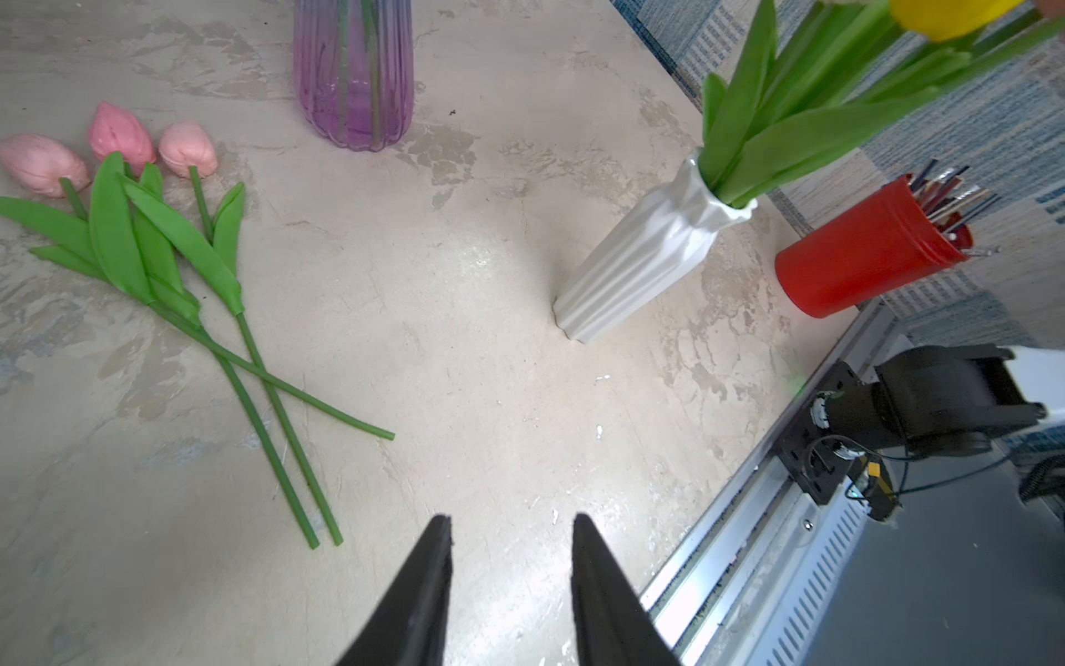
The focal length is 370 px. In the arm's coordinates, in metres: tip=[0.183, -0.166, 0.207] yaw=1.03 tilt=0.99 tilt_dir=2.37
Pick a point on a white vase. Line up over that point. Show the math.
White vase: at (660, 241)
Going straight down, the gripper lands at: (423, 534)
Gap right in the image ≈ 0.117 m
Gap up in the image ≈ 0.158 m
Image right, in the arm's axes = (cos(yaw), sin(yaw)) = (cos(1.03), sin(1.03)) = (0.515, 0.857)
Image up, in the arm's axes = (-sin(yaw), cos(yaw)) = (-0.857, 0.515)
Move = gap right · image right + gap up · image up = 0.117 · (0.515, 0.857) + 0.158 · (-0.857, 0.515) = (-0.075, 0.182) m
Target = tip + move = (0.183, -0.166) + (-0.075, 0.182) = (0.108, 0.016) m
Distance to move = √((-0.075)² + 0.182²) = 0.197 m
Already lined up (within 0.02 m)? 0.197 ≥ 0.02, so no
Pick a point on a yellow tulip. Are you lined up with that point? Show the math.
Yellow tulip: at (944, 19)
Going straight down, the gripper lands at: (423, 534)
Gap right in the image ≈ 0.105 m
Gap up in the image ≈ 0.125 m
Image right, in the arm's axes = (cos(yaw), sin(yaw)) = (cos(1.03), sin(1.03)) = (0.515, 0.857)
Image up, in the arm's axes = (-sin(yaw), cos(yaw)) = (-0.857, 0.515)
Move = gap right · image right + gap up · image up = 0.105 · (0.515, 0.857) + 0.125 · (-0.857, 0.515) = (-0.053, 0.154) m
Target = tip + move = (0.183, -0.166) + (-0.053, 0.154) = (0.130, -0.012) m
Distance to move = √((-0.053)² + 0.154²) = 0.163 m
Lined up (within 0.02 m)? 0.163 ≥ 0.02, so no
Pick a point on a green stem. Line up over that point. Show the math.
Green stem: at (194, 172)
Going straight down, the gripper lands at: (423, 534)
Gap right in the image ≈ -0.204 m
Gap up in the image ≈ 0.232 m
Image right, in the arm's axes = (cos(yaw), sin(yaw)) = (cos(1.03), sin(1.03)) = (0.515, 0.857)
Image up, in the arm's axes = (-sin(yaw), cos(yaw)) = (-0.857, 0.515)
Move = gap right · image right + gap up · image up = -0.204 · (0.515, 0.857) + 0.232 · (-0.857, 0.515) = (-0.304, -0.055) m
Target = tip + move = (0.183, -0.166) + (-0.304, -0.055) = (-0.121, -0.221) m
Distance to move = √((-0.304)² + (-0.055)²) = 0.309 m
Already lined up (within 0.02 m)? 0.309 ≥ 0.02, so no
